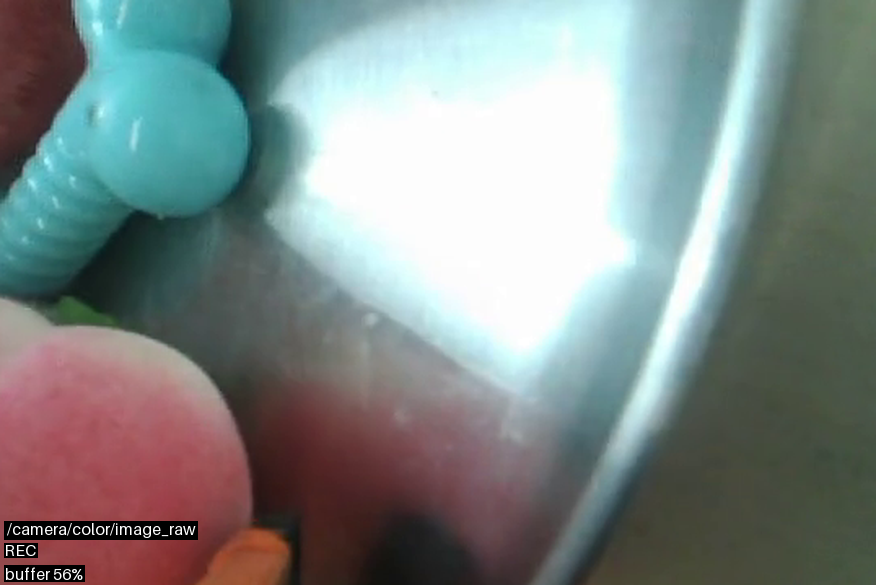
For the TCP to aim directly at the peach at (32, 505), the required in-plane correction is 1.7 inches left and 0.8 inches up.
